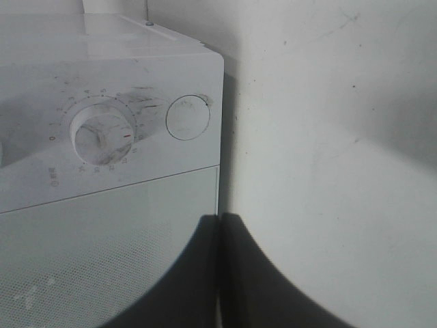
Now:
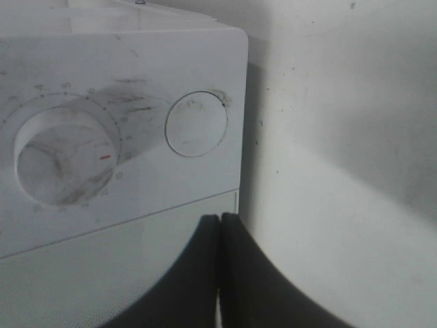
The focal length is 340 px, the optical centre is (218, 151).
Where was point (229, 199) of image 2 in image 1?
[211, 172]
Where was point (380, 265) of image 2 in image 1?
[301, 209]
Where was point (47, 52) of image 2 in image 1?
[93, 70]
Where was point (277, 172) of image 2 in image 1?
[246, 153]
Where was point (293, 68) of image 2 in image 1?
[254, 80]
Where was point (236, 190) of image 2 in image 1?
[217, 166]
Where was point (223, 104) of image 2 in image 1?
[206, 104]
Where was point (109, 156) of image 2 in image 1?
[129, 135]
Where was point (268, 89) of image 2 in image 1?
[239, 93]
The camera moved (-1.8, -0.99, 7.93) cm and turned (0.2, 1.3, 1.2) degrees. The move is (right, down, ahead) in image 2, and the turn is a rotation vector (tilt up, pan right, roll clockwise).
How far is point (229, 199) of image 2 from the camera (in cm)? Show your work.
In image 1: (211, 172)
Lens distortion: small
Without the rotation = (211, 172) rotated by (-0.2, -1.3, -1.2) degrees = (204, 173)
Parallax in y = 173 - 199 = -26 px
Pixels from centre = 173 - 151 = 22 px
Depth = (focal length * move down - pixels from centre * move ahead) / parallax = (340 * (-0.99) - 22 * 7.93) / (-26) = (-336.6 - 174.46) / (-26) = -511.06 / (-26) = 19.7 cm
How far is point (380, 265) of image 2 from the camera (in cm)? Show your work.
In image 1: (301, 209)
Lens distortion: small
Without the rotation = (301, 209) rotated by (-0.2, -1.3, -1.2) degrees = (294, 208)
Parallax in x = 294 - 380 = -86 px
Pixels from centre = 294 - 218 = 76 px
Depth = (focal length * move right - pixels from centre * move ahead) / parallax = (340 * (-1.8) - 76 * 7.93) / (-86) = (-612 - 602.68) / (-86) = -1214.68 / (-86) = 14.1 cm
